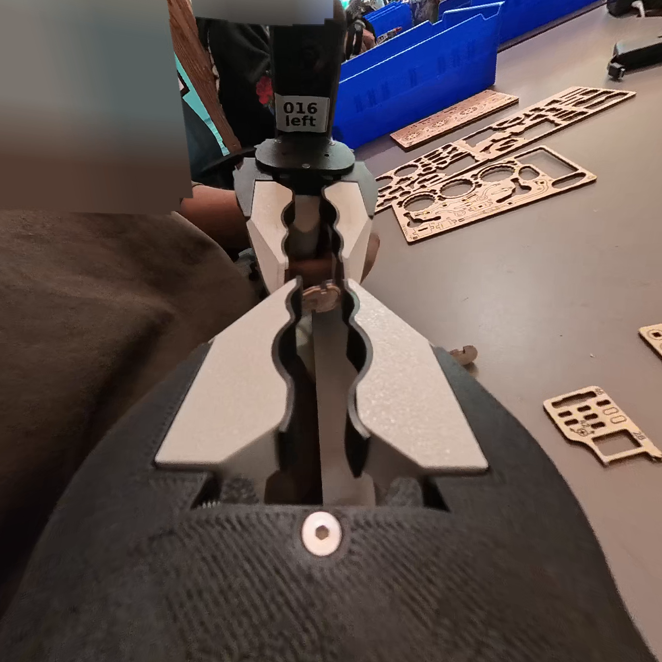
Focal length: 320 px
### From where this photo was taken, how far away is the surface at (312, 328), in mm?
293 millimeters

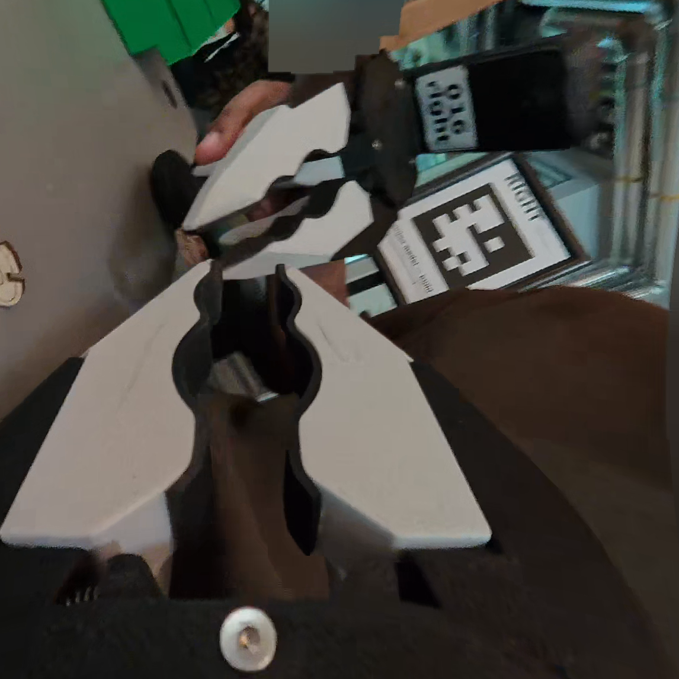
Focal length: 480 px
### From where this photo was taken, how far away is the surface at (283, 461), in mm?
275 millimeters

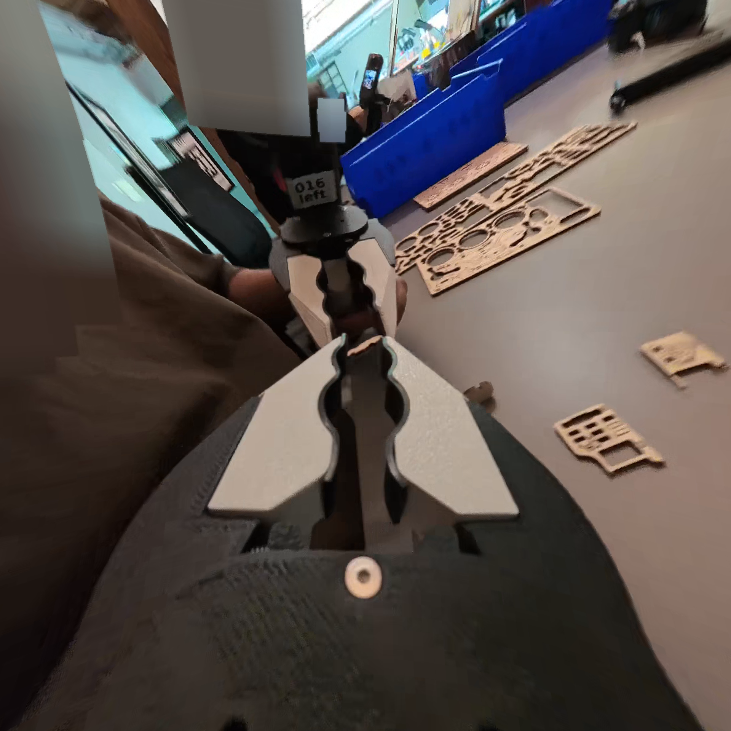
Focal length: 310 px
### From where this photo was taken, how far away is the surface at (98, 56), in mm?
3761 millimeters

